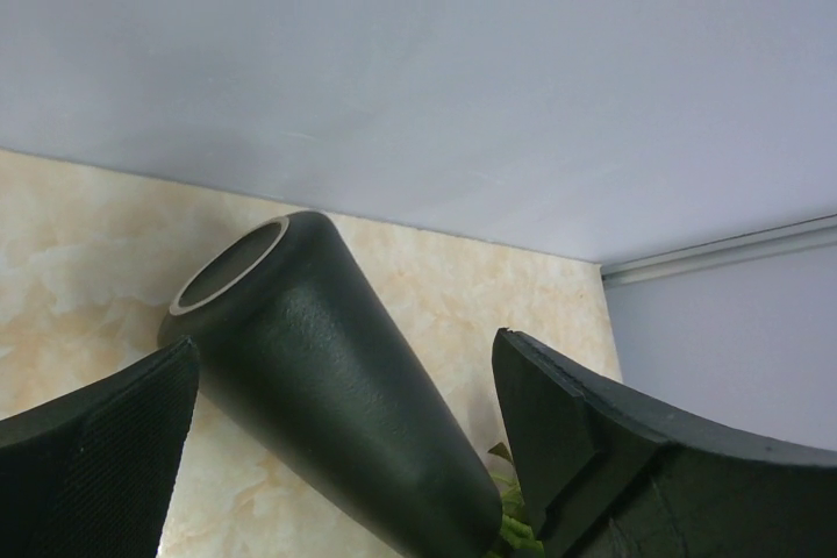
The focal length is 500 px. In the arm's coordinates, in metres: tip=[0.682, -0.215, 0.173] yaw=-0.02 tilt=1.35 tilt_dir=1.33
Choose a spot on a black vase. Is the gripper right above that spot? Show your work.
Black vase: at (312, 369)
Spot straight below the gripper: (231, 378)
Error right in the picture ≈ 0.028 m
Error up in the picture ≈ 0.005 m
Picture right, in the arm's axes = (cos(yaw), sin(yaw)) = (cos(-0.02), sin(-0.02)) = (1.000, -0.020)
Picture up, in the arm's axes = (-sin(yaw), cos(yaw)) = (0.020, 1.000)
Move = error right * picture right + error up * picture up = 0.028 * (1.000, -0.020) + 0.005 * (0.020, 1.000) = (0.028, 0.004) m
New position = tip + move = (0.682, -0.215) + (0.028, 0.004) = (0.710, -0.211) m
Distance to move = sqrt(0.028^2 + 0.004^2) = 0.028 m
Lined up (within 0.02 m)? 0.028 >= 0.02, so no
